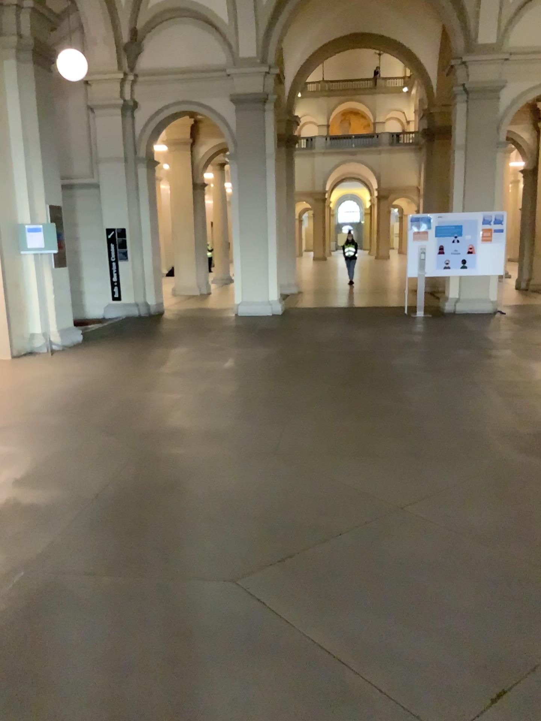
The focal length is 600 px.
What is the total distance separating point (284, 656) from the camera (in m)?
2.23

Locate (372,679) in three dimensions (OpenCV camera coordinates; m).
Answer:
(0.36, 1.14, 2.11)

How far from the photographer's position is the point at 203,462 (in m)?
4.18

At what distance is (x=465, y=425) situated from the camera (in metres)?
4.84

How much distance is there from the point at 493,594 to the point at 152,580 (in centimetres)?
150

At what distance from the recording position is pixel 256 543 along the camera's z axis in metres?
3.06

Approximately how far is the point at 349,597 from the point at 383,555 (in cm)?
41

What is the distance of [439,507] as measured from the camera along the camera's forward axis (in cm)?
344

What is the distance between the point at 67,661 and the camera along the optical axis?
2223 millimetres

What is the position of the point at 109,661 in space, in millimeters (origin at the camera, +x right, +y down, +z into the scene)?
(-587, 1140, 2219)

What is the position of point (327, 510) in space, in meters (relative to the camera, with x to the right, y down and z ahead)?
(0.33, 0.89, 3.43)

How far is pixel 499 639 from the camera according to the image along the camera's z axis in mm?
2307

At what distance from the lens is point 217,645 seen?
7.54 feet

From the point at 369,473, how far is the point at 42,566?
2050mm

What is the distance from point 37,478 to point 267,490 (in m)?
1.52

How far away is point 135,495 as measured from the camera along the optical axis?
12.0 ft
